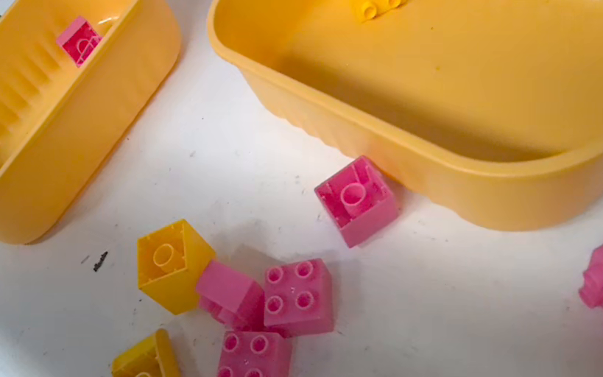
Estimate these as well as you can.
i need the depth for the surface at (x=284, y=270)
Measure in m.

0.258m

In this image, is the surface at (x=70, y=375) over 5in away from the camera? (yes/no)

yes

